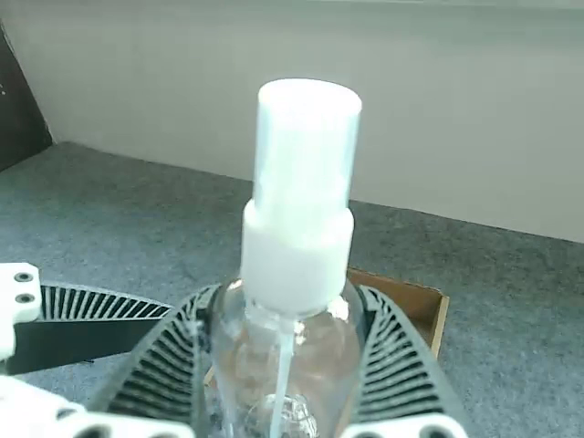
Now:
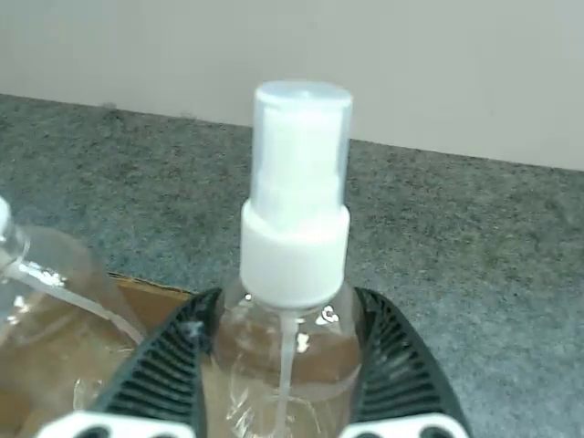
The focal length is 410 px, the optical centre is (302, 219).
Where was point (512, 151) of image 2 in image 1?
[521, 225]
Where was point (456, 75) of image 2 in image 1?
[485, 182]
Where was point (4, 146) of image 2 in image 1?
[236, 203]
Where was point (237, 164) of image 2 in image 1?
[360, 221]
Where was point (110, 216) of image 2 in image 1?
hidden
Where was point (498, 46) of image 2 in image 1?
[506, 170]
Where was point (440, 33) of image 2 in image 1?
[475, 162]
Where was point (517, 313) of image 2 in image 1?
[510, 303]
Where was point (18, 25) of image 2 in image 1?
[251, 143]
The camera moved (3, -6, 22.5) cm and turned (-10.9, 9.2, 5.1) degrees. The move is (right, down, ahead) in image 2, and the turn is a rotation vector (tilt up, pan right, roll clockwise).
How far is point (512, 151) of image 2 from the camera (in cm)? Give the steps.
Same point in image 1: (521, 225)
Lens distortion: small
Corrected for the turn = (521, 225) rotated by (10.9, -9.2, -5.1) degrees = (442, 133)
Shift in x = 442 − 512 = -70 px
Pixels from centre = 442 − 302 = 140 px
Depth = (focal length × move right − pixels from centre × move ahead) ÷ shift = (410 × 3 − 140 × 22.5) ÷ (-70) = (1230 − 3150) ÷ (-70) = -1920 ÷ (-70) = 27.4 cm
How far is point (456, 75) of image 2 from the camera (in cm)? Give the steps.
Same point in image 1: (485, 182)
Lens distortion: small
Corrected for the turn = (485, 182) rotated by (10.9, -9.2, -5.1) degrees = (409, 92)
Shift in x = 409 − 456 = -47 px
Pixels from centre = 409 − 302 = 107 px
Depth = (focal length × move right − pixels from centre × move ahead) ÷ shift = (410 × 3 − 107 × 22.5) ÷ (-47) = (1230 − 2407.5) ÷ (-47) = -1177.5 ÷ (-47) = 25.1 cm
